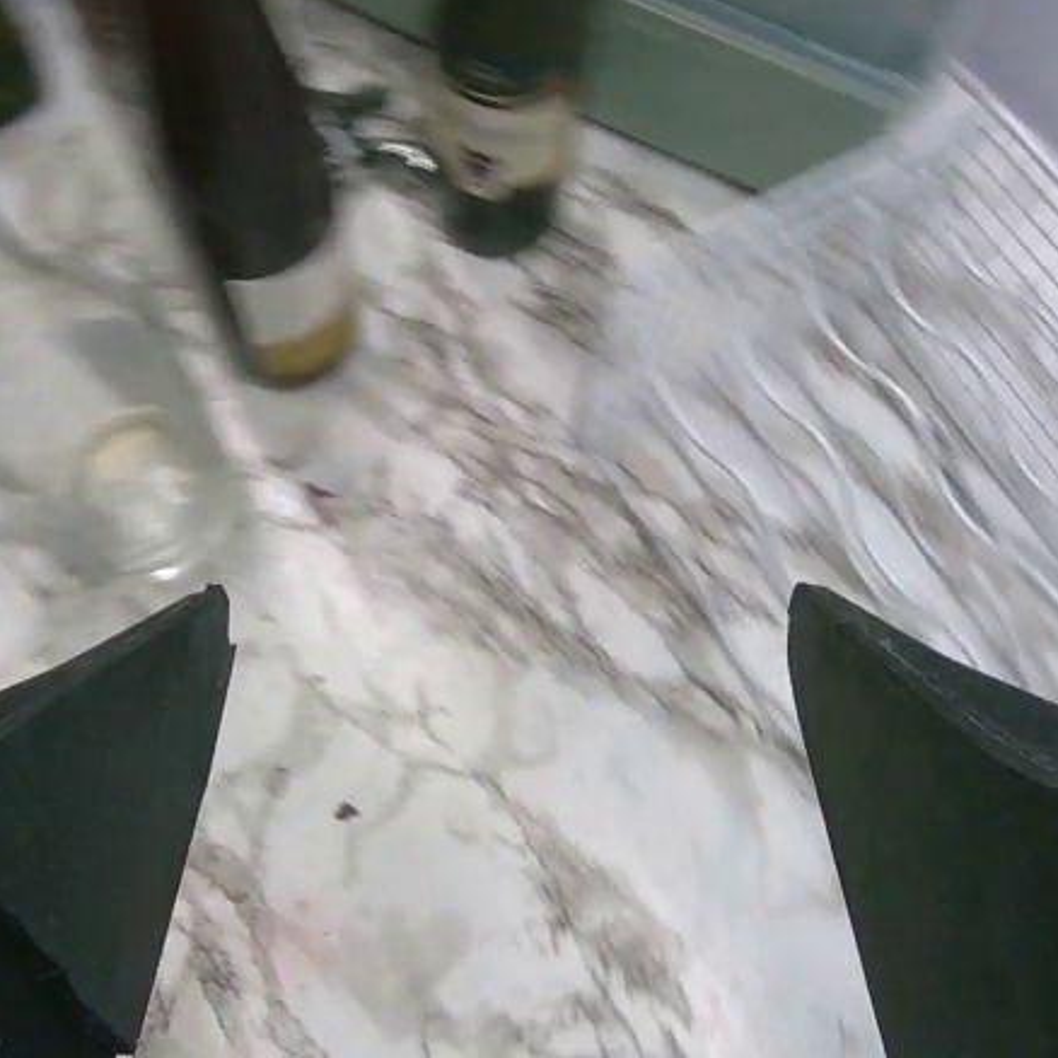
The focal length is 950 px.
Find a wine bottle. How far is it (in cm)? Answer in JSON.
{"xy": [242, 153], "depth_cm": 33.6}
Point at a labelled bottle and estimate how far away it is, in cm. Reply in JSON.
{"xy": [56, 392], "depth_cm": 47.8}
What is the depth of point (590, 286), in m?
0.532
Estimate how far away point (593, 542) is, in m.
0.473
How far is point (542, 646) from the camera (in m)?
0.452
